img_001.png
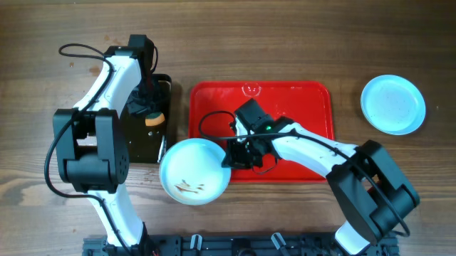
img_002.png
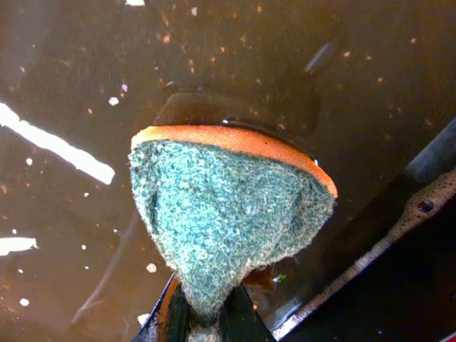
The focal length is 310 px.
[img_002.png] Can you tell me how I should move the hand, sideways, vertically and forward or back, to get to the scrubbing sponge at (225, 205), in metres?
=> Travel 0.005 m to the right, 0.036 m up and 0.013 m back.
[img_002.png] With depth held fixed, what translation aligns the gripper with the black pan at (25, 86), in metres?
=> Go 0.059 m to the left and 0.053 m up.
